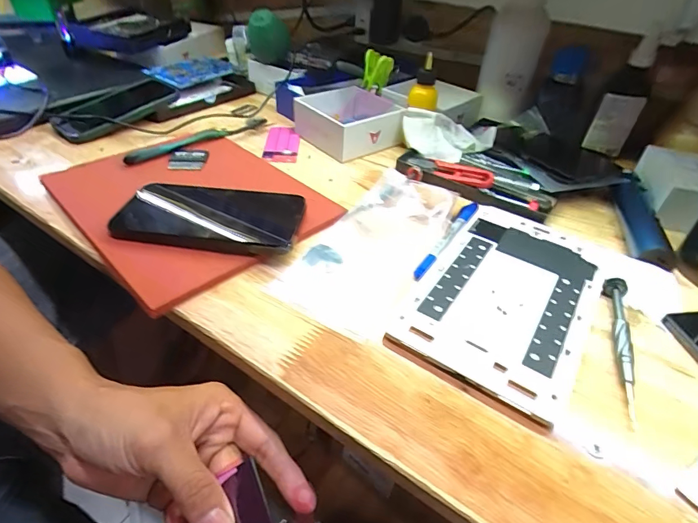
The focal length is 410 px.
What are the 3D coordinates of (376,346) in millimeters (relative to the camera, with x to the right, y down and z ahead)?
(19, 59, 281)

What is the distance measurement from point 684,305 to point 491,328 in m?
0.161

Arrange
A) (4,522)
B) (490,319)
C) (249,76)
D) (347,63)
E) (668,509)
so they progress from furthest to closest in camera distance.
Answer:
(249,76), (347,63), (4,522), (490,319), (668,509)

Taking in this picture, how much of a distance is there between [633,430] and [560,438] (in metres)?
0.047

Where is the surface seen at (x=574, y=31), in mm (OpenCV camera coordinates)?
(239, -244, 430)

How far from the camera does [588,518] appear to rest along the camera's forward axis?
20.8cm

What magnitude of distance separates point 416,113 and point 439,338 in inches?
12.00

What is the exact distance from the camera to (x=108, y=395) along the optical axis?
9.47 inches

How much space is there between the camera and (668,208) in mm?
388

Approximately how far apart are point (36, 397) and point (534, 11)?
0.575m

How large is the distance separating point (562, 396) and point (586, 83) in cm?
43.2

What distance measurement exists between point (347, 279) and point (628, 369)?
205mm

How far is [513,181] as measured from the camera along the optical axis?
43.5 centimetres

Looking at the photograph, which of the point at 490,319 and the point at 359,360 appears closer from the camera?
the point at 359,360

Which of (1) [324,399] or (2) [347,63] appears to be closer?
(1) [324,399]

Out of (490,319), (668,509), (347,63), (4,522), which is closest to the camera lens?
(668,509)

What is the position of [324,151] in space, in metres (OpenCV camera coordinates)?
(-0.030, -0.134, 0.497)

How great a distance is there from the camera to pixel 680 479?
0.222m

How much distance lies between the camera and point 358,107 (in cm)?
52.9

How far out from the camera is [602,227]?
1.312ft

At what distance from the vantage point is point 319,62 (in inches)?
22.19

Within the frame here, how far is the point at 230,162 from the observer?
1.491ft

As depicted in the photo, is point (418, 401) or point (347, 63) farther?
point (347, 63)
